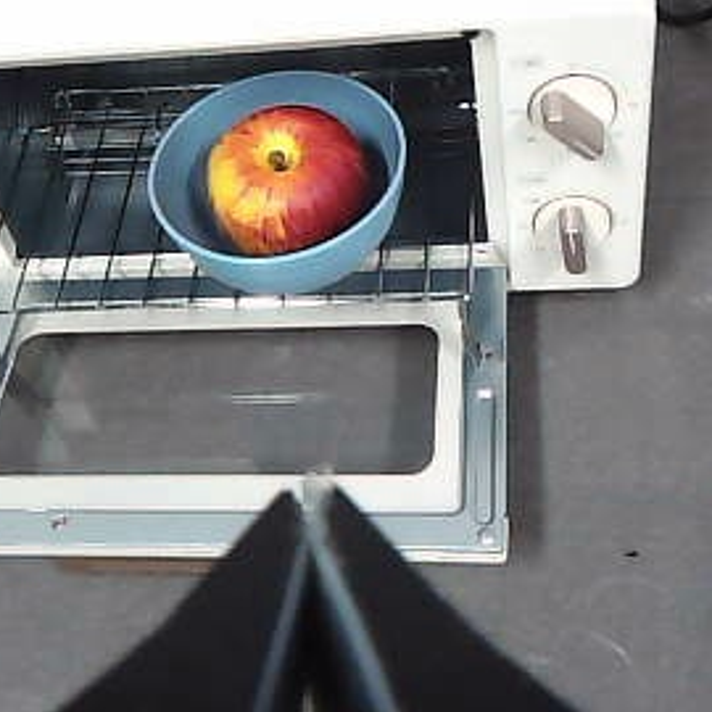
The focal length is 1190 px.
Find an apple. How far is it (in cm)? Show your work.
Pixel: (286, 172)
Edges: (208, 197), (364, 158)
Span in the image = √((364 - 208)² + (197 - 158)²) = 161 px
True span ≈ 7.4 cm
Depth = focal length × true span / span in the image = 1190 × 7.4 / 161 = 54.7 cm
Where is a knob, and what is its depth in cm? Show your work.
Pixel: (573, 106)
Edges: (535, 89), (608, 126)
Span in the image = √((608 - 535)² + (126 - 89)²) = 82 px
True span ≈ 3.6 cm
Depth = focal length × true span / span in the image = 1190 × 3.6 / 82 = 52.2 cm
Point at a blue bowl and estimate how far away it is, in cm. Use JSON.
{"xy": [357, 106], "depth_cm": 56.6}
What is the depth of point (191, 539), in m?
0.540
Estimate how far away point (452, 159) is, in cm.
61.6
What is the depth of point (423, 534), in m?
0.539
